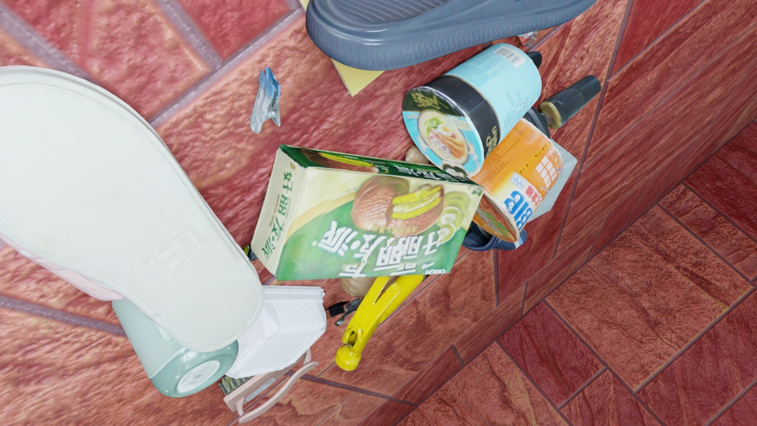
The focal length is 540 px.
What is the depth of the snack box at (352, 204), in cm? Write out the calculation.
Edge pixels: (260, 209), (464, 238)
Physical span across the view ≈ 21.4 cm
Span in the image = sqrt((464 - 260)^2 + (238 - 209)^2) = 206 px
Depth = focal length * physical span / span in the image = 540 * 21.4 / 206 = 56.1 cm
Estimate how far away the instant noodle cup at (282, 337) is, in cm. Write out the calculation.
Edge pixels: (226, 375), (323, 290)
Physical span across the view ≈ 17.3 cm
Span in the image = sqrt((323 - 226)^2 + (375 - 290)^2) = 129 px
Depth = focal length * physical span / span in the image = 540 * 17.3 / 129 = 72.4 cm
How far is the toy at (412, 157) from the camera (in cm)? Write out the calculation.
Edge pixels: (423, 154), (350, 295)
Physical span across the view ≈ 20.3 cm
Span in the image = sqrt((423 - 350)^2 + (295 - 154)^2) = 159 px
Depth = focal length * physical span / span in the image = 540 * 20.3 / 159 = 68.9 cm
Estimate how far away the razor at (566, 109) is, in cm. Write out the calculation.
Edge pixels: (535, 126), (593, 75)
Physical span across the view ≈ 11.6 cm
Span in the image = sqrt((593 - 535)^2 + (126 - 75)^2) = 77 px
Depth = focal length * physical span / span in the image = 540 * 11.6 / 77 = 81.4 cm
